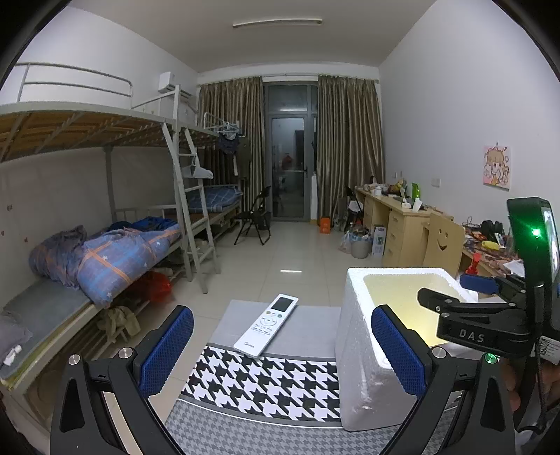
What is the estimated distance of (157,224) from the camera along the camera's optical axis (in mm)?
1531

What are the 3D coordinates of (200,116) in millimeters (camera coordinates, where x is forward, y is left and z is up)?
(3298, 1499, 2363)

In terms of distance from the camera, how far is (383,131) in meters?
3.095

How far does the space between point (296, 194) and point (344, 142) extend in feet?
4.235

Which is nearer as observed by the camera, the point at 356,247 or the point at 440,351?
the point at 440,351

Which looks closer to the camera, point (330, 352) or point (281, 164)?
point (330, 352)

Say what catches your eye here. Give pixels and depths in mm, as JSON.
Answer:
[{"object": "white remote control", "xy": [266, 326], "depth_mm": 384}, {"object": "black-and-white houndstooth cloth", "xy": [266, 382], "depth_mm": 282}]

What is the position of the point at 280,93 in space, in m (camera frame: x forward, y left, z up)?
(3.216, 0.023, 2.720)

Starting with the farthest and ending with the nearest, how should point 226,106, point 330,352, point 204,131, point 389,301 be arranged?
point 226,106
point 204,131
point 330,352
point 389,301

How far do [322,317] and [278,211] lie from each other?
363.9 centimetres

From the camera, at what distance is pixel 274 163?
12.092 feet

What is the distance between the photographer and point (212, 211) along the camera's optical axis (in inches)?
110.67

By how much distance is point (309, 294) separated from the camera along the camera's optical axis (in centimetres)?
181.5

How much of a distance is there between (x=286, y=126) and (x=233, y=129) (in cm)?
115.3

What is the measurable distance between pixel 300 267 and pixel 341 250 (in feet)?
2.392

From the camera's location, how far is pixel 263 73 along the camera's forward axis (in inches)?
116.66

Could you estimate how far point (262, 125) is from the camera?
10.792ft

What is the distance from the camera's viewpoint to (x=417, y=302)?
0.285 meters
